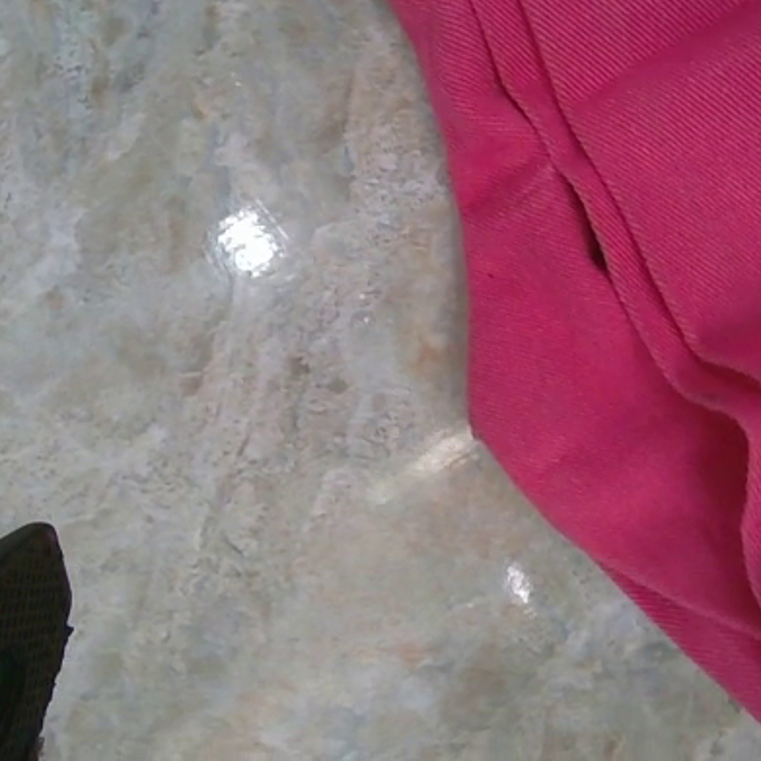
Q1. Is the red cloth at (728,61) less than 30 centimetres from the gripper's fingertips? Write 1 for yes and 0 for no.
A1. 1

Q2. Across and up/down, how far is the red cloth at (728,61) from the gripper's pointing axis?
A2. 7.2 centimetres to the right, then 4.2 centimetres up

